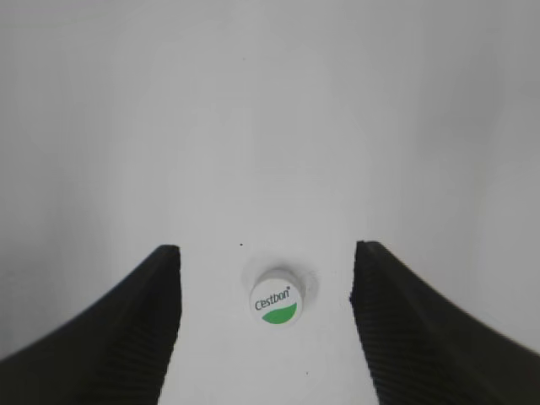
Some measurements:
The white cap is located 4.7 in from the end effector's fingertips.
